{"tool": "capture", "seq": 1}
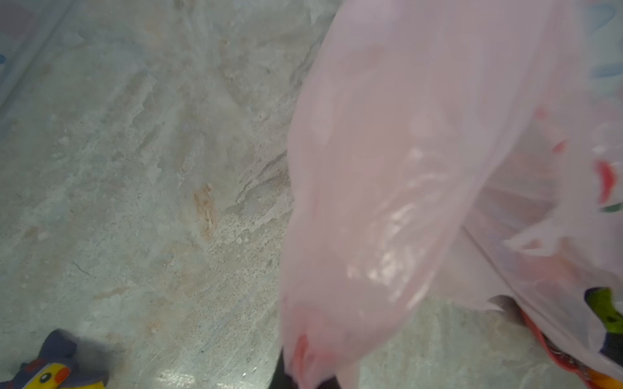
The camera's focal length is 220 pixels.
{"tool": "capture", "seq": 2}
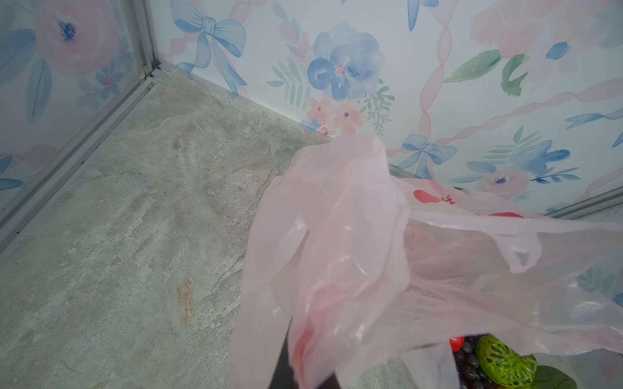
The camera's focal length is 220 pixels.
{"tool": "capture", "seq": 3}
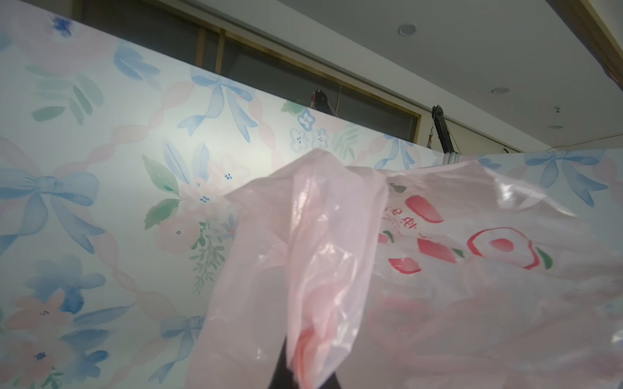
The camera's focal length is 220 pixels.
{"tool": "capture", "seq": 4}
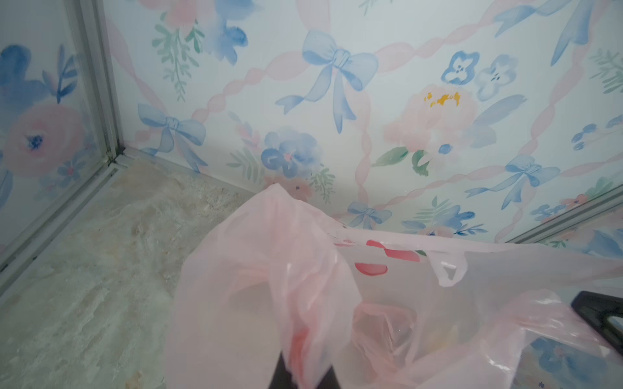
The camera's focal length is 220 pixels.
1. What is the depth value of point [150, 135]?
approximately 51.7 centimeters
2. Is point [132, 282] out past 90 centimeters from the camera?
no
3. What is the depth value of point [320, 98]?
approximately 45.1 centimeters
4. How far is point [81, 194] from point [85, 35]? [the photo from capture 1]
approximately 16.9 centimeters
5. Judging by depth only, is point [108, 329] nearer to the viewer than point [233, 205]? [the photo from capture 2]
yes
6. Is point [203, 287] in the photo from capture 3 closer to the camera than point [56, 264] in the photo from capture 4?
no
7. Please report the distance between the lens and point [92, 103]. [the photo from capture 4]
approximately 43.3 centimeters
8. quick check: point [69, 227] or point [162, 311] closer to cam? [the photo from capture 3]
point [69, 227]
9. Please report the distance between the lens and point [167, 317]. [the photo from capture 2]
approximately 27.9 centimeters
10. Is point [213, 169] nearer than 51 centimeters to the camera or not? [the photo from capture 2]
yes
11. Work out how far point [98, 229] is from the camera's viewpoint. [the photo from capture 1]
approximately 21.1 centimeters
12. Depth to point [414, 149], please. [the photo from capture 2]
approximately 58.4 centimeters
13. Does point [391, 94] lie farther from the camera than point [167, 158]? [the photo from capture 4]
no
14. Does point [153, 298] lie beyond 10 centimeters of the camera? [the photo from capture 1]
yes
